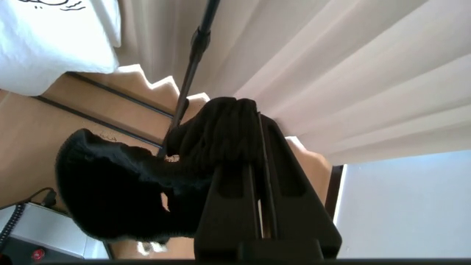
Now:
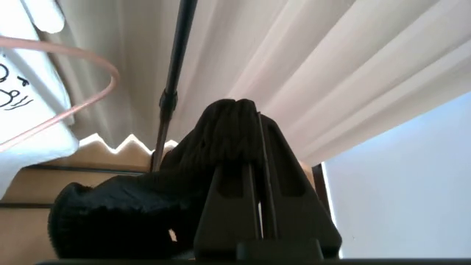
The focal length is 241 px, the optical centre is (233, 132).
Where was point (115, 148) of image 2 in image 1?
[151, 83]
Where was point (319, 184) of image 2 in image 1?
[333, 183]
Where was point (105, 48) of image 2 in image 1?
out of view
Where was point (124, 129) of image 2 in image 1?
[165, 69]
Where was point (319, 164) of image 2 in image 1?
[341, 165]
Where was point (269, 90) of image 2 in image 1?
[312, 69]
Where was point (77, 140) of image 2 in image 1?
[118, 63]
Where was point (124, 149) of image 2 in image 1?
[160, 87]
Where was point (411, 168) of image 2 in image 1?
[437, 202]
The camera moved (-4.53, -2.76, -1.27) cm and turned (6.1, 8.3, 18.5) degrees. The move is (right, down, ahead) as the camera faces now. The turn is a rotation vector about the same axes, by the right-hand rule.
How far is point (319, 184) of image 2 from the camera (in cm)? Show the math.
Same point in image 1: (333, 183)
Lens distortion: small
Corrected for the turn = (333, 183) rotated by (-6.1, -8.3, -18.5) degrees = (311, 178)
Shift in x = 311 - 319 = -8 px, too small to triangulate
Estimated depth ≈ 148.9 cm
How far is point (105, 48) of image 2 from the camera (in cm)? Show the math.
Same point in image 1: out of view, so can't triangulate
Estimated depth ≈ 63.1 cm
